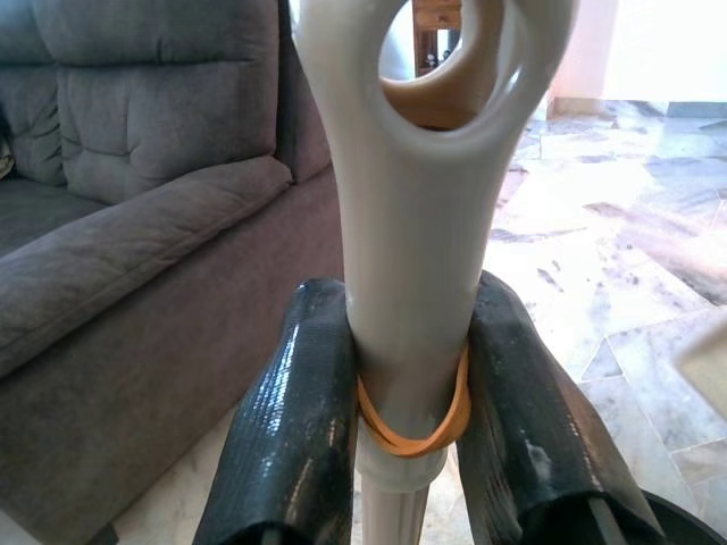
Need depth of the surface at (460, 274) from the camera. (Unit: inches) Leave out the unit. 2.5
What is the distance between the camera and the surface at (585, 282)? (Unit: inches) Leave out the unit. 51.2
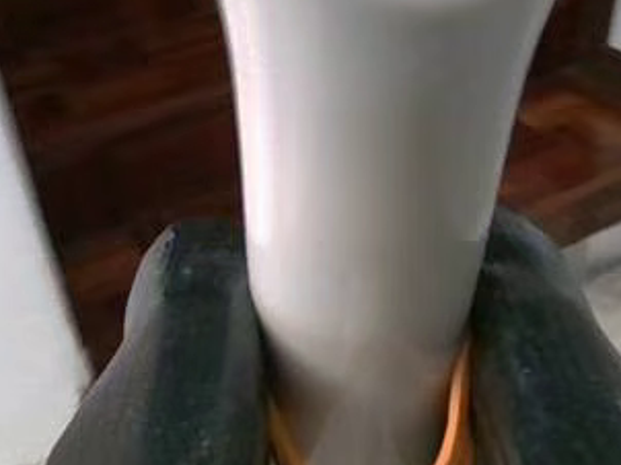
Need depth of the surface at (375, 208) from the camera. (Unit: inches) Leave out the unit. 2.5
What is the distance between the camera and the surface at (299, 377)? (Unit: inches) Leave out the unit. 3.0
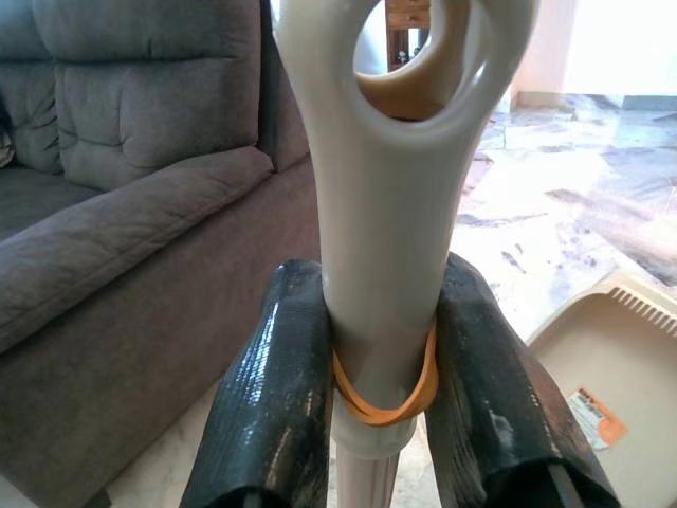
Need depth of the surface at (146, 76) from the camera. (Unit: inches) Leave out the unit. 35.3
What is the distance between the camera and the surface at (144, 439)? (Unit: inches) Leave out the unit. 33.3
